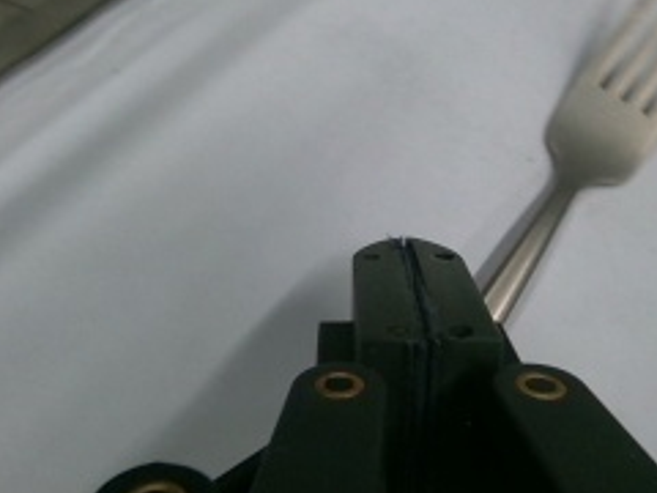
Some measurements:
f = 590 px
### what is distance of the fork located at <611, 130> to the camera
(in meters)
0.138 m.

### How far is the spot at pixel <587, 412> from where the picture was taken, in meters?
0.063 m.

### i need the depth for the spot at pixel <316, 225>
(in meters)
0.123 m.

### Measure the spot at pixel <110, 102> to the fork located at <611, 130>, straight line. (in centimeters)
11.5 cm.

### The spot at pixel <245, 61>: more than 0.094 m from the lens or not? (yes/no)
Yes.

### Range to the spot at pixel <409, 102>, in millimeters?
138 mm.

